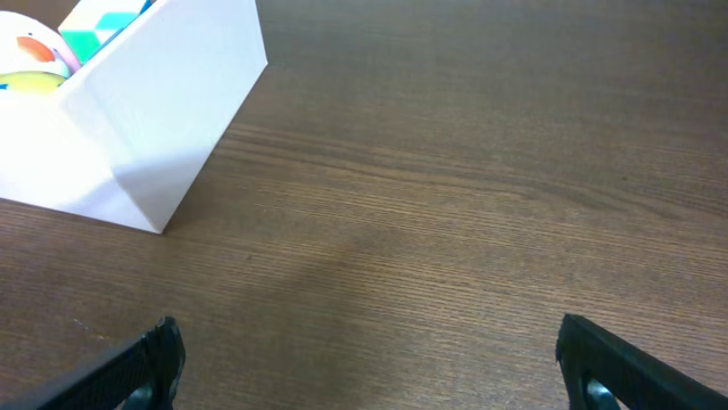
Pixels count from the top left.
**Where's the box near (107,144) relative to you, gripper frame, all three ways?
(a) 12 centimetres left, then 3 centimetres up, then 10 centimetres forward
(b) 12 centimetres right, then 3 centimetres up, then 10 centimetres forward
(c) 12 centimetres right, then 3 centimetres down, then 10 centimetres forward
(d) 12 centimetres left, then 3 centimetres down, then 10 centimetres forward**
(a)

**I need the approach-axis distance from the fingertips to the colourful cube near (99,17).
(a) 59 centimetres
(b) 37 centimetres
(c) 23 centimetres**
(c)

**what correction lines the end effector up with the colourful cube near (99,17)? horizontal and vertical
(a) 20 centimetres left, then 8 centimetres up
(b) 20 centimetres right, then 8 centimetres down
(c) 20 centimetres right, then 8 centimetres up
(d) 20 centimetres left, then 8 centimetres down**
(a)

